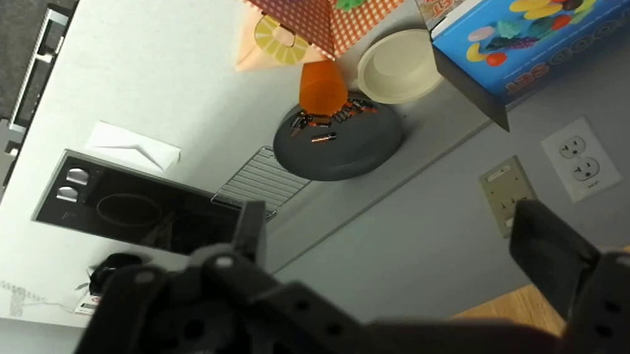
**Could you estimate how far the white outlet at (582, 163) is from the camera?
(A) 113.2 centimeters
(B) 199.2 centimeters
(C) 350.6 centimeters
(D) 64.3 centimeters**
(D)

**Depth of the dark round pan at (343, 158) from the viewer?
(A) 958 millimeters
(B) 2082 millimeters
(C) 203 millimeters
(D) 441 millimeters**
(A)

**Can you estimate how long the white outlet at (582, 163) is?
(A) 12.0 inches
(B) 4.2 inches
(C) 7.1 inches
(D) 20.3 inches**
(B)

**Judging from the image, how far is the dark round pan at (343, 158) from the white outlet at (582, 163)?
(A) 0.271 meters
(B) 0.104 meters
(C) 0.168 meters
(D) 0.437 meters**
(D)

